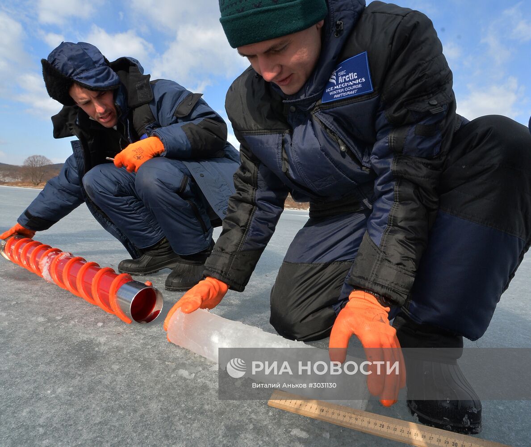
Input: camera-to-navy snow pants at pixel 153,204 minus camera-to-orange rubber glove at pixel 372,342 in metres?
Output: The gap is 0.707 m.
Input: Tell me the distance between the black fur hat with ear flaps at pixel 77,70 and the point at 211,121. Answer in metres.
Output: Somewhere around 0.467 m.
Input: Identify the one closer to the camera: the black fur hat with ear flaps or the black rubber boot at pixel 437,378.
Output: Closer: the black rubber boot
